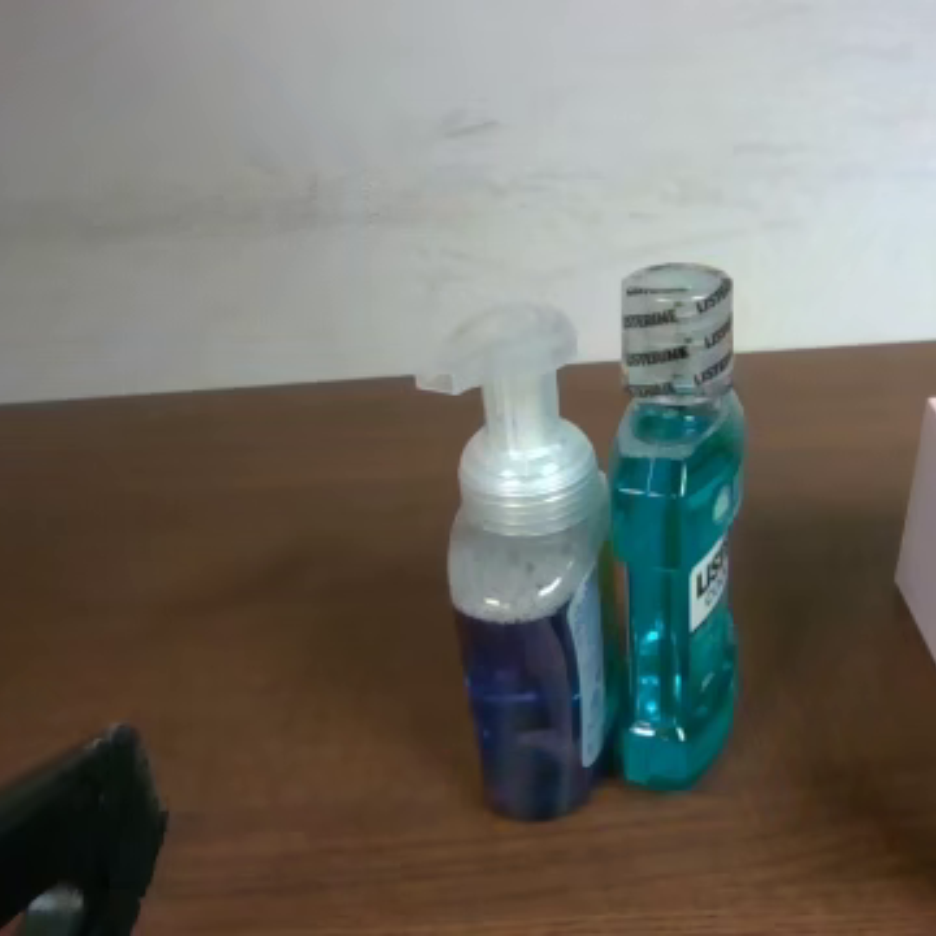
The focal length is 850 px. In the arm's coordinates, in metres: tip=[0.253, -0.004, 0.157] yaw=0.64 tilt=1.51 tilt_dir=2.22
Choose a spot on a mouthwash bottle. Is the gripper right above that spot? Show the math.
Mouthwash bottle: at (679, 451)
Spot straight below the gripper: below the image
Error right in the image ≈ 0.030 m
Error up in the image ≈ 0.147 m
Image right, in the arm's axes = (cos(yaw), sin(yaw)) = (cos(0.64), sin(0.64)) = (0.802, 0.597)
Image up, in the arm's axes = (-sin(yaw), cos(yaw)) = (-0.597, 0.802)
Move = error right · image right + error up · image up = 0.030 · (0.802, 0.597) + 0.147 · (-0.597, 0.802) = (-0.064, 0.136) m
Target = tip + move = (0.253, -0.004) + (-0.064, 0.136) = (0.189, 0.132) m
Length of the move = √((-0.064)² + 0.136²) = 0.150 m
Lined up (within 0.02 m)? 0.150 ≥ 0.02, so no
